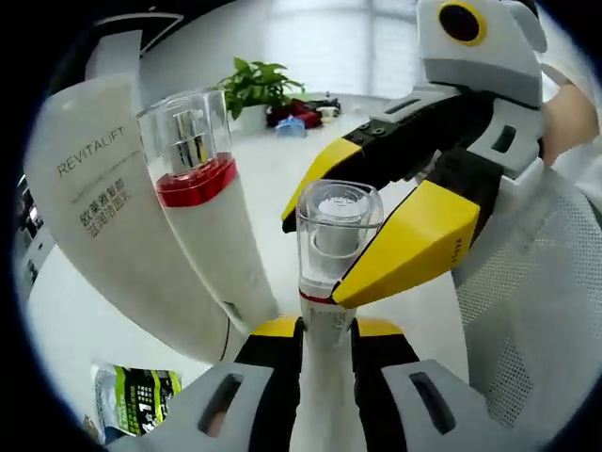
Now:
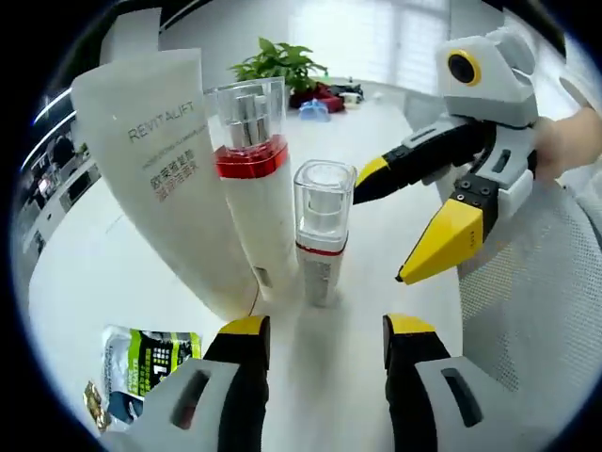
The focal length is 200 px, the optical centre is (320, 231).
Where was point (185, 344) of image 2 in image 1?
[166, 382]
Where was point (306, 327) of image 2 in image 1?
hidden
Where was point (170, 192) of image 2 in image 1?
[101, 227]
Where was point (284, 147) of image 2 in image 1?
[230, 164]
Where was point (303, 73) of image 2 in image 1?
[278, 91]
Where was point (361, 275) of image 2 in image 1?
hidden
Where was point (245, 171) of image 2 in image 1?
[189, 197]
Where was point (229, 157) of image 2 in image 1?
[172, 184]
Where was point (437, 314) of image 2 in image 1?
[435, 331]
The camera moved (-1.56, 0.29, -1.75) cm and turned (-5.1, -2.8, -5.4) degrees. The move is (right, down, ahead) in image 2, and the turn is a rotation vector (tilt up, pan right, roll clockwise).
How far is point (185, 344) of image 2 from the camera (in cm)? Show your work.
Same point in image 1: (166, 382)
Lens distortion: too large to triangulate
Depth by eye ≈ 12.6 cm
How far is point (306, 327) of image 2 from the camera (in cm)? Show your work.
Same point in image 1: hidden, so can't triangulate
Depth by eye ≈ 15.5 cm
